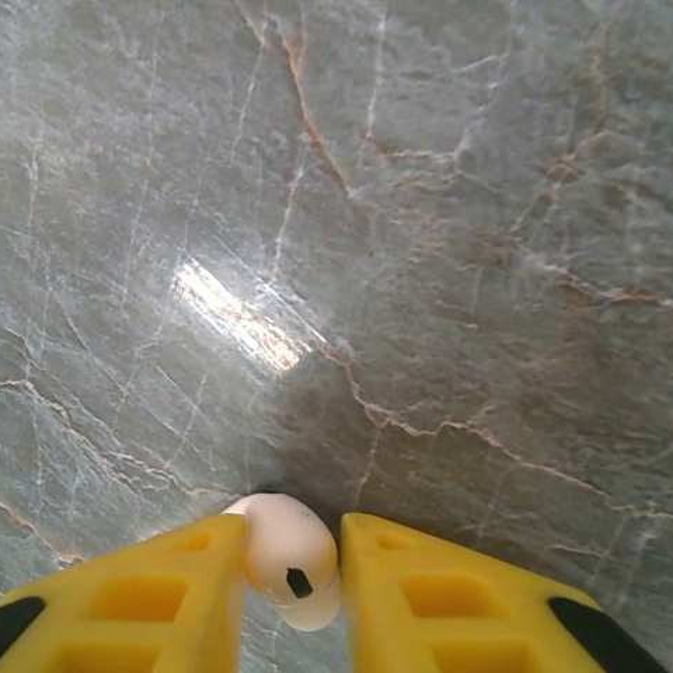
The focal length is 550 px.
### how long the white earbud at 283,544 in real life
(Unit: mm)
25 mm or so.

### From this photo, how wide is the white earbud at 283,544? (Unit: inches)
Maybe 0.6 in.

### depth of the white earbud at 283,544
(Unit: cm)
The white earbud at 283,544 sits about 8.5 cm away.

